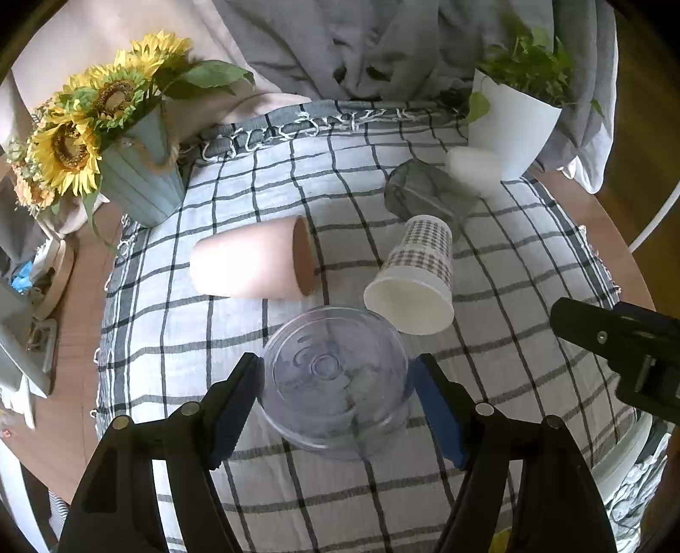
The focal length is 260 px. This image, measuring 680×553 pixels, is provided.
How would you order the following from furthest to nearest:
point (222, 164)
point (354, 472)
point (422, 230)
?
point (222, 164)
point (422, 230)
point (354, 472)

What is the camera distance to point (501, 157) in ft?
0.951

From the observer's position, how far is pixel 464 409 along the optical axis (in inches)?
2.74

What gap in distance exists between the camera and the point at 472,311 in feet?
0.721

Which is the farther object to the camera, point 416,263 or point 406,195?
point 406,195

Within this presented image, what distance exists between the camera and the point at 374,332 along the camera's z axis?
5.45 inches

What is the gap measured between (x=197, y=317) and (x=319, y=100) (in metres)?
0.387

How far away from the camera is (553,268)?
23.7 centimetres

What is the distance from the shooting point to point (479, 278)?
0.238 m

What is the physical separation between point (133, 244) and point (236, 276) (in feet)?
0.774

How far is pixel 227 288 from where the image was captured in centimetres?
21.1

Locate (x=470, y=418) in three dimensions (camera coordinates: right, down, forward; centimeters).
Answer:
(4.1, 4.4, 6.6)

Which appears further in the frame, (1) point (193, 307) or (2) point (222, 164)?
(2) point (222, 164)

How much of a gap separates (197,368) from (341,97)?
17.85 inches

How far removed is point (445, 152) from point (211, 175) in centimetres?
35.6

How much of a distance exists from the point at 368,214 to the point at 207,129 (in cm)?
31.7

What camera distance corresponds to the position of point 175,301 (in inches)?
9.55

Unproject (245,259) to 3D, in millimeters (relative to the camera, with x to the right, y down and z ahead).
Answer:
(-74, -14, 198)

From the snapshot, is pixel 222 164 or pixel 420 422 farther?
pixel 222 164

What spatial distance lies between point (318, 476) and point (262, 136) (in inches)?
17.66

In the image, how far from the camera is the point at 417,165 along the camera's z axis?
10.65 inches

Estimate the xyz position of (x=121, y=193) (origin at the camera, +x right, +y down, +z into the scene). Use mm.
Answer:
(-261, -103, 225)

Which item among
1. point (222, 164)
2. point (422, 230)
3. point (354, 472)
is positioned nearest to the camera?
point (354, 472)
